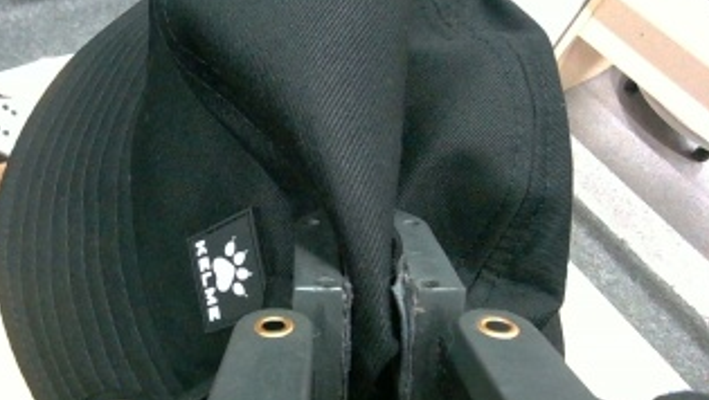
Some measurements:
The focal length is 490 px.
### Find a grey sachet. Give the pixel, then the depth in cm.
grey sachet not visible

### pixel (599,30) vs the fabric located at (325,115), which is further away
pixel (599,30)

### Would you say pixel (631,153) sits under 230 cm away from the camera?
yes

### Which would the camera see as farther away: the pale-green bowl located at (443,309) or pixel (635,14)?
not in this picture

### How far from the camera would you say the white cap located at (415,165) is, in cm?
not in frame

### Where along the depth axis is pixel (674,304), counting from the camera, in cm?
139

